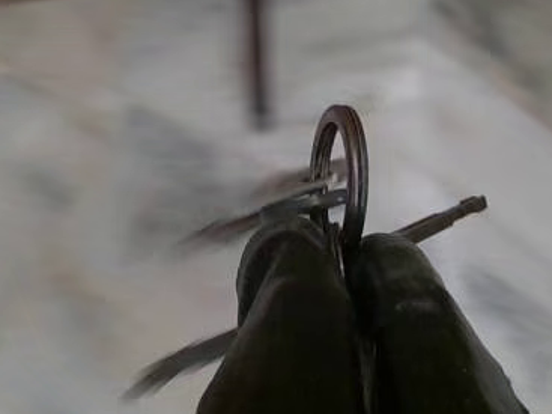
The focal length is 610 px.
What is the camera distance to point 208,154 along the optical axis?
27.04 inches

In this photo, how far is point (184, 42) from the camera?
0.73 m

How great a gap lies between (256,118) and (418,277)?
2.059 ft

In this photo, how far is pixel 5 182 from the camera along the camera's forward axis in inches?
28.62

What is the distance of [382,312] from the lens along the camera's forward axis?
0.232 feet

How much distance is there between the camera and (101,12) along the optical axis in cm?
74.9

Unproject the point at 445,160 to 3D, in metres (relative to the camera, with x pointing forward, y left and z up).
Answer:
(0.685, -0.192, 0.054)

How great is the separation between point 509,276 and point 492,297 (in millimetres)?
30

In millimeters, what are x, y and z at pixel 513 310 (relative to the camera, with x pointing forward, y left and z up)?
(639, -254, -110)

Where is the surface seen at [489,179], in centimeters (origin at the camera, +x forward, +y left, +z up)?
(68.0, -24.1, 3.1)

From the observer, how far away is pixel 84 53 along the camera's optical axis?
742 millimetres

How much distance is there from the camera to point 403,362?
6.2 centimetres

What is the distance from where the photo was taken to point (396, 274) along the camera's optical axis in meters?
0.08

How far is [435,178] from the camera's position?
2.218 ft

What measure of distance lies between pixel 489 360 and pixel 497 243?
629 millimetres

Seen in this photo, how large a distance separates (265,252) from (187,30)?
687mm

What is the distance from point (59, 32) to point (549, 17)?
0.60 m

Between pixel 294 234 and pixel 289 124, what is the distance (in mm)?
609
